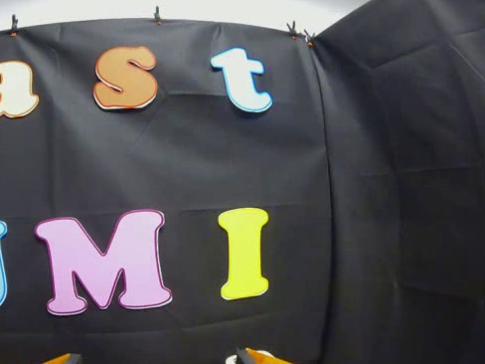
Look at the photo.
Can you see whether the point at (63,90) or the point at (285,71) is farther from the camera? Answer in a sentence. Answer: Of the point at (63,90) and the point at (285,71), the one farther from the camera is the point at (285,71).
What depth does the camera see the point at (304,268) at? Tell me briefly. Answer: The depth of the point at (304,268) is 103.5cm.
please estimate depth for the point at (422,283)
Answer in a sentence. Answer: In camera coordinates, the point at (422,283) has a depth of 87.4cm.
